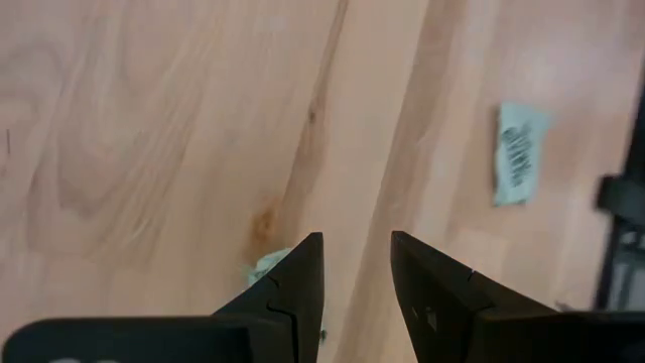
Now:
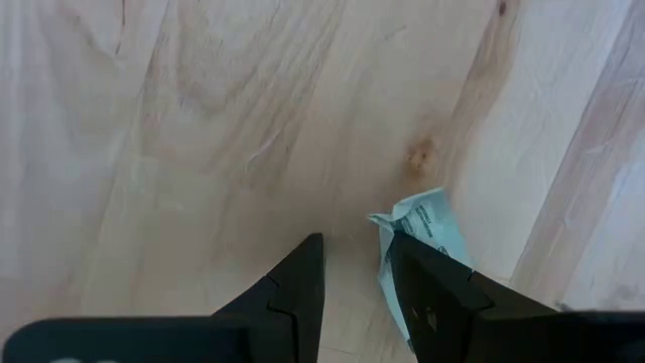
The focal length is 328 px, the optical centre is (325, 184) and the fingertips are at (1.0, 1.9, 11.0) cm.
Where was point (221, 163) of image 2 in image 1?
[100, 250]
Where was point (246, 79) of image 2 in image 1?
[119, 183]
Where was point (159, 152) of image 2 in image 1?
[44, 248]
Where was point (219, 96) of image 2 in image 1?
[96, 198]
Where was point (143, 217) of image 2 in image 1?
[30, 301]
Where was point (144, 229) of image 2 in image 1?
[32, 311]
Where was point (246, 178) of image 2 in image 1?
[123, 260]
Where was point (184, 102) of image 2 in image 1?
[66, 206]
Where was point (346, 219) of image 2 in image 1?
[211, 280]
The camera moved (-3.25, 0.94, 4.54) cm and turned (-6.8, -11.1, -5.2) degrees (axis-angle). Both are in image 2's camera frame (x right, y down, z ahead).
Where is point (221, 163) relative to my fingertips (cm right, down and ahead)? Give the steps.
Same point in image 1: (100, 250)
Lens distortion: small, but the shift is too small to rely on once the turn is undone
Estimated depth ~ 10.3 cm
Right of the camera = (x - centre x) * depth / focal length = (221 - 325) * 10.3 / 328 = -3.3 cm
Down from the camera = (y - centre y) * depth / focal length = (163 - 184) * 10.3 / 328 = -0.7 cm
From the fingertips = (right, down, depth) - fingertips = (-3.3, -0.7, 10.3) - (1.0, 1.9, 11.0) = (-4.3, -2.6, -0.7) cm
Would the fingertips close on that exact spot? no
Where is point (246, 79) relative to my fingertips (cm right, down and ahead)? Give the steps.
Same point in image 1: (119, 183)
Lens distortion: small
Without the rotation = (119, 183) rotated by (6.8, 11.1, 5.2) degrees = (200, 131)
Shift in y = 131 - 79 = 52 px
Pixels from centre = 131 - 184 = -53 px
Depth = (focal length * move down - pixels from centre * move ahead) / shift = (328 * 0.94 - (-53) * 4.54) / 52 = (308.32 - (-240.62)) / 52 = 548.94 / 52 = 10.6 cm
Right of the camera = (x - centre x) * depth / focal length = (246 - 325) * 10.6 / 328 = -2.6 cm
Down from the camera = (y - centre y) * depth / focal length = (79 - 184) * 10.6 / 328 = -3.4 cm
From the fingertips = (right, down, depth) - fingertips = (-2.6, -3.4, 10.6) - (1.0, 1.9, 11.0) = (-3.6, -5.3, -0.4) cm
Would the fingertips close on that exact spot? no
